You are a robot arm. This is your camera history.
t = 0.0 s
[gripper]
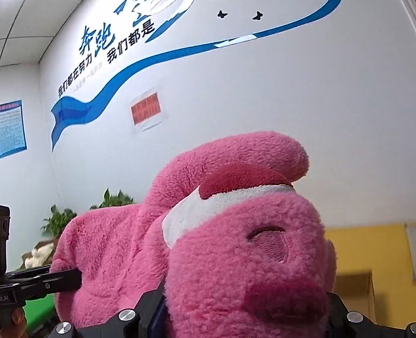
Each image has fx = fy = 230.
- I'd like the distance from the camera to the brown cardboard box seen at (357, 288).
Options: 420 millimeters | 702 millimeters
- 420 millimeters
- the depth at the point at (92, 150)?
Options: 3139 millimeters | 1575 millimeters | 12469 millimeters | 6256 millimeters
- 1575 millimeters
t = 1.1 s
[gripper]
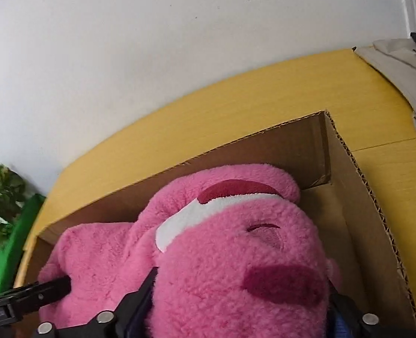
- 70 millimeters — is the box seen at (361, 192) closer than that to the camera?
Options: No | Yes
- No
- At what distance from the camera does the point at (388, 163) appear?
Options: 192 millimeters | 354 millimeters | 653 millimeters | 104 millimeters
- 192 millimeters
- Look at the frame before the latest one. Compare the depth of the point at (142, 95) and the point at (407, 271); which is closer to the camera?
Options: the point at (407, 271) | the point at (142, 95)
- the point at (407, 271)
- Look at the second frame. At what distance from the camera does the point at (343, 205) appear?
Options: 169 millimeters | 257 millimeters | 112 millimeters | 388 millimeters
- 169 millimeters
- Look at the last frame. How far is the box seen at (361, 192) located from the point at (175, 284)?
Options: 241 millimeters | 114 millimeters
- 114 millimeters
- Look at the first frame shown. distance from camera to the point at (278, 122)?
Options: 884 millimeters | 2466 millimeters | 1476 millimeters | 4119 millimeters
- 884 millimeters
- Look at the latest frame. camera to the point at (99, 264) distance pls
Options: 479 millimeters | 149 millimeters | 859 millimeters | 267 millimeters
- 149 millimeters
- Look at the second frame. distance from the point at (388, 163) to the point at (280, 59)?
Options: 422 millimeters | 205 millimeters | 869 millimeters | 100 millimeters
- 422 millimeters
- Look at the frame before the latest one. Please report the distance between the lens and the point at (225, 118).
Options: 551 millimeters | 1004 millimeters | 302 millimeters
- 1004 millimeters
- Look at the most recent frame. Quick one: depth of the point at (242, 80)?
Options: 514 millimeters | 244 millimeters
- 514 millimeters
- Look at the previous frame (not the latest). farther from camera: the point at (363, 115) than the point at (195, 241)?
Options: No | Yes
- Yes
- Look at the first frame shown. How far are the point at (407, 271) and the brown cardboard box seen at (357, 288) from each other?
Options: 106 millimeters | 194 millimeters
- 194 millimeters
